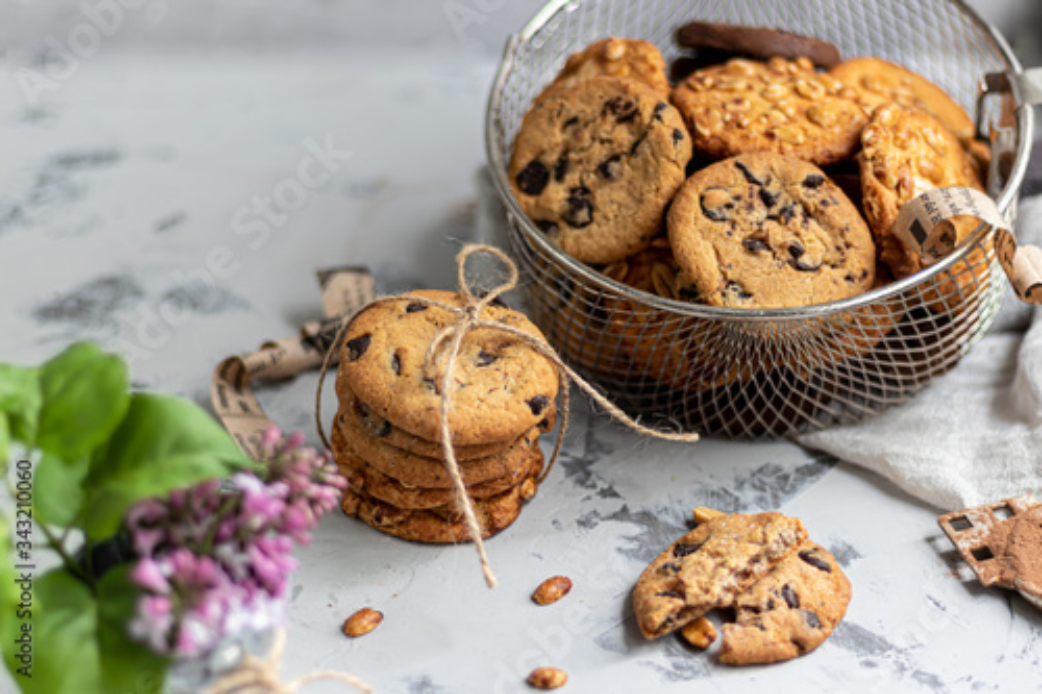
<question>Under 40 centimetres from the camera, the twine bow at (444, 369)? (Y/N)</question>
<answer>N.</answer>
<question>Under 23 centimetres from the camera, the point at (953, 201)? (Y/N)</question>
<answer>N.</answer>
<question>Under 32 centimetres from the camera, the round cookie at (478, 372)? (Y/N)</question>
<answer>N.</answer>
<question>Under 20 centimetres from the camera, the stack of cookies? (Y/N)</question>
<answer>N.</answer>
